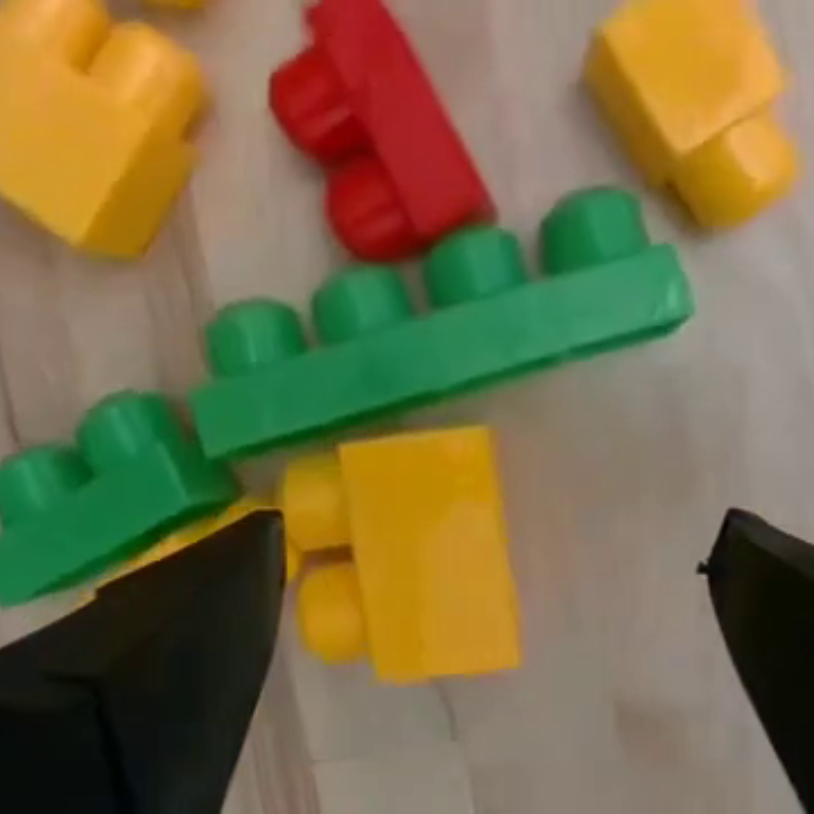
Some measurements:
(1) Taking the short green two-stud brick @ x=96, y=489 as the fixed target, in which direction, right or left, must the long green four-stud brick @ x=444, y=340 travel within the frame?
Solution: left
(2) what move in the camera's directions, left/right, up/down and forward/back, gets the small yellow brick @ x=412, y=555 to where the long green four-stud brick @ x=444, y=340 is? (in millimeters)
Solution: right: 8, up: 53, back: 4
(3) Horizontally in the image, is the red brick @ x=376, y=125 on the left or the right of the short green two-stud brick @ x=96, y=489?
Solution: right
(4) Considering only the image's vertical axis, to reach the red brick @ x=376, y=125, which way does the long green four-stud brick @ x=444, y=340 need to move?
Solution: up
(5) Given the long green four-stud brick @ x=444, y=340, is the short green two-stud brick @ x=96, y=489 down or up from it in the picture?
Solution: down
